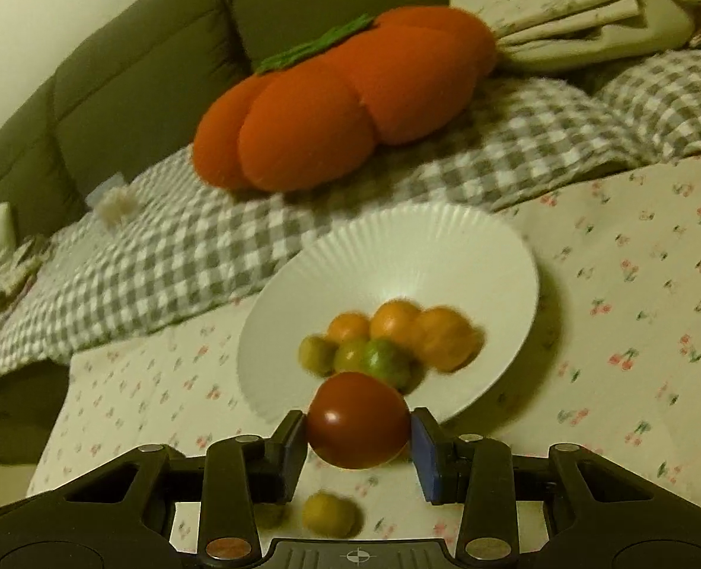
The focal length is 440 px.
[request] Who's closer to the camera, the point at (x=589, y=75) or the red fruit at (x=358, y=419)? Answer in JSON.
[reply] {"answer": "red fruit at (x=358, y=419)"}
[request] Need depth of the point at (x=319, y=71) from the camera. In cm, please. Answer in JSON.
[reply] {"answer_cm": 38}
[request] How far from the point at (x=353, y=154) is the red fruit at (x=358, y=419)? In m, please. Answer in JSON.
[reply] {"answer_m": 0.30}
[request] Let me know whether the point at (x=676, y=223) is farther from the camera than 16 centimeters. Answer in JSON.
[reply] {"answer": true}
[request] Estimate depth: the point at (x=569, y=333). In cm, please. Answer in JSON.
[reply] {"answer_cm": 25}
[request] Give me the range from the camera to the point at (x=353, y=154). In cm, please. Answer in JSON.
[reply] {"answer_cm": 38}
